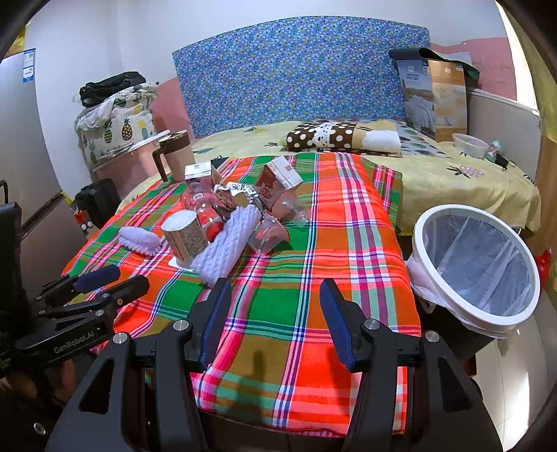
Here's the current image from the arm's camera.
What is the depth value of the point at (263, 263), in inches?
I'd estimate 9.9 in.

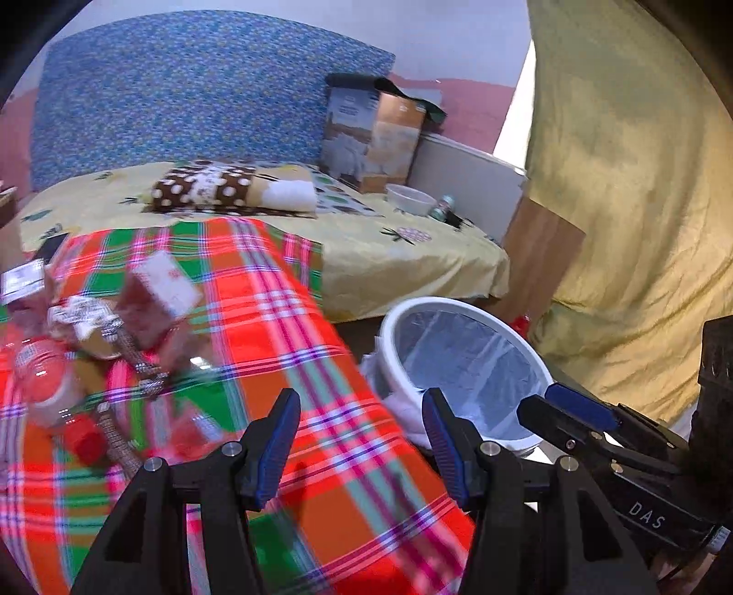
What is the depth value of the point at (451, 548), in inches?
I'd estimate 5.3 in.

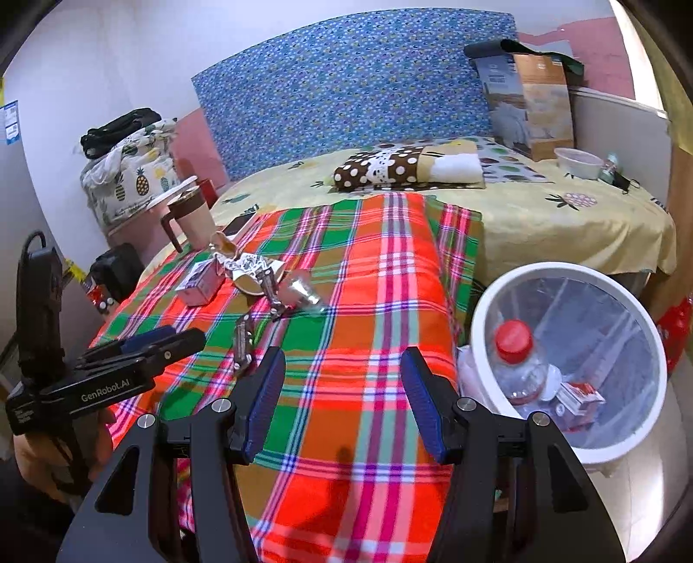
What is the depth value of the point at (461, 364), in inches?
I'd estimate 8.3 in.

